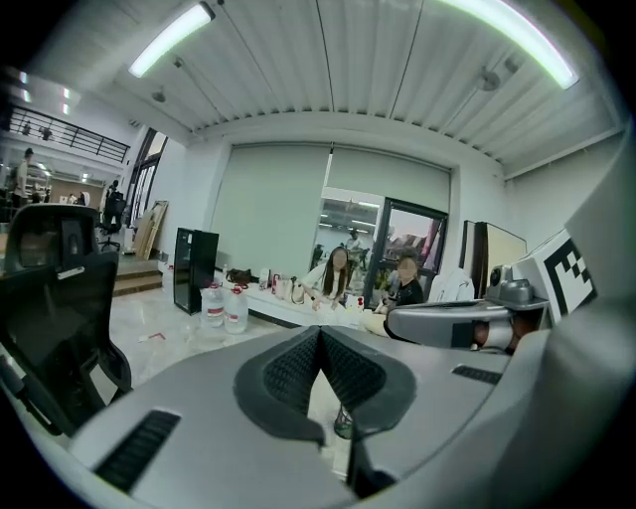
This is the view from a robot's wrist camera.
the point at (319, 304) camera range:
5.5 ft
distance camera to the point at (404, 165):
6.2 ft
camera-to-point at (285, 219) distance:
7.0 ft
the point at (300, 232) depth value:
6.9 ft
